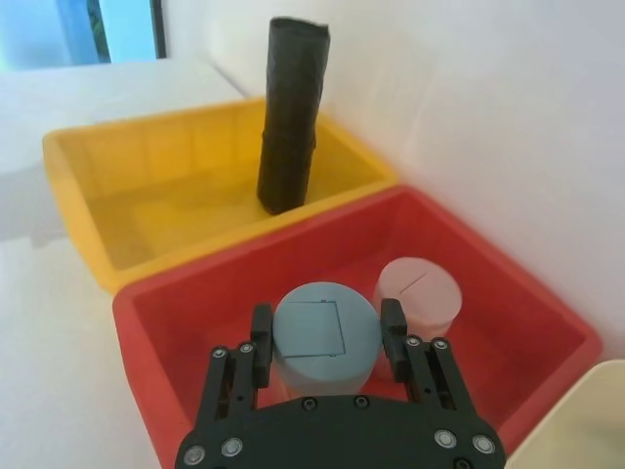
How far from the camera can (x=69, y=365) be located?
0.244 meters

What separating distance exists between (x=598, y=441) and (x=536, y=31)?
0.256 m

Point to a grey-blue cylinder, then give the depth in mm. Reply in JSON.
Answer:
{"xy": [324, 332], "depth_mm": 177}

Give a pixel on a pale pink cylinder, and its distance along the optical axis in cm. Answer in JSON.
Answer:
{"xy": [418, 291], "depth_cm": 22.1}

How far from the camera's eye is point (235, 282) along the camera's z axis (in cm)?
25.2

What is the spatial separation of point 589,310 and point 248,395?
0.238 metres

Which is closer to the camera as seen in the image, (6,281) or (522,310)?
(522,310)

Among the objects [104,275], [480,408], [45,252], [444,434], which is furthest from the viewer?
[45,252]

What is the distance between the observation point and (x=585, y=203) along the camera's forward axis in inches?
9.29

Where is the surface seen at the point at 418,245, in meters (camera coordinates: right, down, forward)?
(0.086, 0.009, 0.317)

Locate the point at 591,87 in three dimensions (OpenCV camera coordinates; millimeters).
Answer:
(156, -83, 214)

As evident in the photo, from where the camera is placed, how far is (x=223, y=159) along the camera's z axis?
0.402 m

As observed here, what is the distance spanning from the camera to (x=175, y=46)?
28.42 inches

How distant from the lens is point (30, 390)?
9.14 inches

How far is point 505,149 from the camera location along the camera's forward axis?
26.6 cm

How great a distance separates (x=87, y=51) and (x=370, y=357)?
2.157 metres

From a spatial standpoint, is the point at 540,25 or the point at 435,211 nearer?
the point at 540,25

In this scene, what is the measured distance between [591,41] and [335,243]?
0.646 ft

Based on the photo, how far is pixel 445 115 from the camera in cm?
29.6
